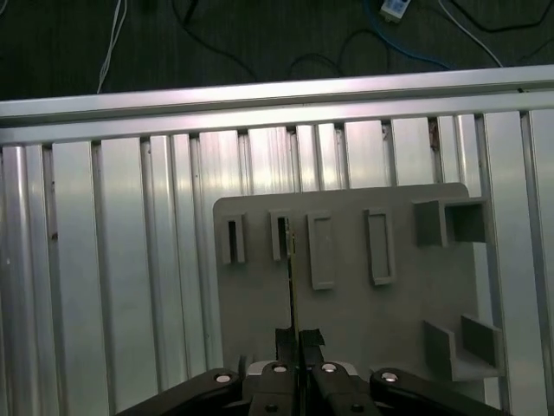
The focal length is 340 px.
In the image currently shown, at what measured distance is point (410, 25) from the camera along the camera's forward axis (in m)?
1.141

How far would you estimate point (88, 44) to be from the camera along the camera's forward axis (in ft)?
3.652

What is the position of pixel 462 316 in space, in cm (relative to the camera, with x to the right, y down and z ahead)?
(14.9, 8.3, 27.1)

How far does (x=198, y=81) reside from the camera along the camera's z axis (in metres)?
1.111

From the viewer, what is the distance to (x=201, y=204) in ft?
0.920

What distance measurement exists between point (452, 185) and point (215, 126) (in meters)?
0.200

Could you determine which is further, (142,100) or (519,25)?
(519,25)

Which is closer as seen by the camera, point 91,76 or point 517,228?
point 517,228

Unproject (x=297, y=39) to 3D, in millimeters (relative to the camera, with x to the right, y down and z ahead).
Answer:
(72, -572, 1125)

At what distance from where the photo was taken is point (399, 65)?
113.5 centimetres

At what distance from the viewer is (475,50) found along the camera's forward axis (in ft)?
3.768

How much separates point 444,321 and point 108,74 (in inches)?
47.36

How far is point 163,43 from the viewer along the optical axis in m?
1.114

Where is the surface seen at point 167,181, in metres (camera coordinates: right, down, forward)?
(-0.088, -0.026, 0.279)

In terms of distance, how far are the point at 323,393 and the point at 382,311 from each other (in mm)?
192

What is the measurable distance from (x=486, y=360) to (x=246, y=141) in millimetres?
246

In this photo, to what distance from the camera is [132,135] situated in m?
0.279

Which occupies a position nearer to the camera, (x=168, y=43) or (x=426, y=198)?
(x=426, y=198)

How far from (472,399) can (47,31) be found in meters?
1.454

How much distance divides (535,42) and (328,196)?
1354 millimetres

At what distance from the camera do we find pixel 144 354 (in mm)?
273
